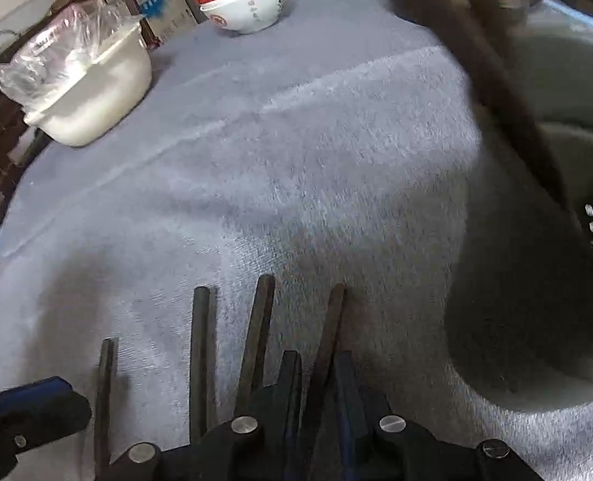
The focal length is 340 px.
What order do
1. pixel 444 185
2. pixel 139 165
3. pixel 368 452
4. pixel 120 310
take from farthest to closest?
pixel 139 165, pixel 120 310, pixel 444 185, pixel 368 452

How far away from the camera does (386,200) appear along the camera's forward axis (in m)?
0.16

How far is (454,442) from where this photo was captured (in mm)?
94

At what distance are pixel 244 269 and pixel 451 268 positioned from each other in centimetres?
9.6

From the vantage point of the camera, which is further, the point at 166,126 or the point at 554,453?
the point at 166,126

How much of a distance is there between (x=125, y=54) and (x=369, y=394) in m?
0.39

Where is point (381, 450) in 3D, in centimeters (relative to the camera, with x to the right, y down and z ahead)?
(2.0, 5.1, 6.8)

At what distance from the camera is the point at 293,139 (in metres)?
0.21

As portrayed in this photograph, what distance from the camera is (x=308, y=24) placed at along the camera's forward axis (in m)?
0.33

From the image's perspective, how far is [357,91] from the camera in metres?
0.22

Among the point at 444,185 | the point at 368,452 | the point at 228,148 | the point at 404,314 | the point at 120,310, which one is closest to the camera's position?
the point at 368,452

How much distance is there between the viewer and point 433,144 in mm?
172

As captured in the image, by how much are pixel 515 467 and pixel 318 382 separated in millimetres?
82

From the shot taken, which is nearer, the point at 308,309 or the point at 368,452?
the point at 368,452

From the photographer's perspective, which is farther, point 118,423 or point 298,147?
point 298,147

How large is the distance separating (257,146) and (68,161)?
0.943ft

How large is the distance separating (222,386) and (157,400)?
0.125 ft

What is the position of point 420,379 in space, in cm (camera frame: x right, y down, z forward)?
(4.6, 5.2, 11.1)

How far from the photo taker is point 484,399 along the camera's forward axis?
0.10 metres

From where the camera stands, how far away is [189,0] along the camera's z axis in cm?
196.7

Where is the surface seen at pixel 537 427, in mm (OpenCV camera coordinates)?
(88, 67, 85)

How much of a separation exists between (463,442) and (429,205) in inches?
4.21

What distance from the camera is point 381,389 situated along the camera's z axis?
11.4cm
